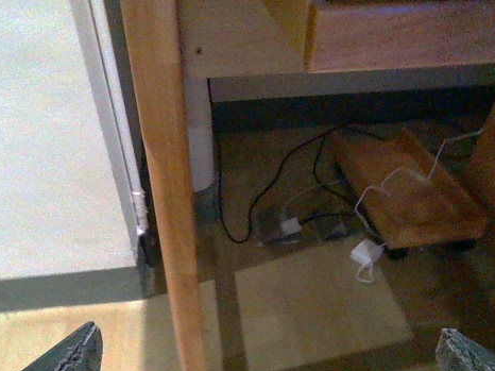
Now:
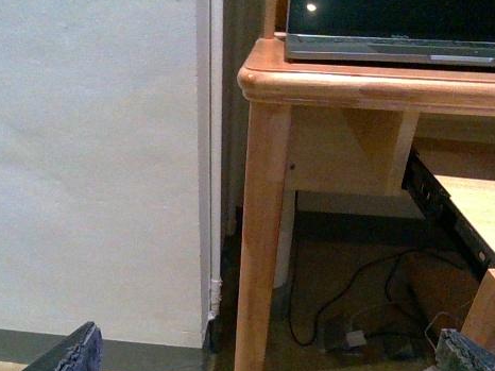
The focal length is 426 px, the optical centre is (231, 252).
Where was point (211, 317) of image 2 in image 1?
[141, 231]
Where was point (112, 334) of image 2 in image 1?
[37, 270]
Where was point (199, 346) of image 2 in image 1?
[133, 263]
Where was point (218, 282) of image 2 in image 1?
[140, 193]
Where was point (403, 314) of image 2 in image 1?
[332, 194]
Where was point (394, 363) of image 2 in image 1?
[329, 243]
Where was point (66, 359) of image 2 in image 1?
on the gripper
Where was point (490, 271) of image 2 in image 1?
moved
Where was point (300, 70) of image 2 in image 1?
out of view
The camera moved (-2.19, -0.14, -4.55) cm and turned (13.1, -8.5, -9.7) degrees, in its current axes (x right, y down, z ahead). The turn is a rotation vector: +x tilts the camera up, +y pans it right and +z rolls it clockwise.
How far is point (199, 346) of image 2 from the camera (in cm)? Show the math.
In image 1: (133, 263)
Lens distortion: small
With the camera's turn undone = (133, 263) rotated by (-13.1, 8.5, 9.7) degrees = (187, 349)
Parallax in x = 187 - 199 = -12 px
Pixels from centre = 187 - 231 = -44 px
Depth = (focal length × move right - pixels from centre × move ahead) / parallax = (426 × (-2.19) - (-44) × (-4.55)) / (-12) = (-932.94 - 200.2) / (-12) = -1133.14 / (-12) = 94.4 cm
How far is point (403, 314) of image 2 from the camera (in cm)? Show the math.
In image 1: (332, 194)
Lens distortion: small
With the camera's turn undone = (332, 194) rotated by (-13.1, 8.5, 9.7) degrees = (402, 315)
Parallax in x = 402 - 403 = -1 px, too small to triangulate
Depth by eye ≈ 128.6 cm
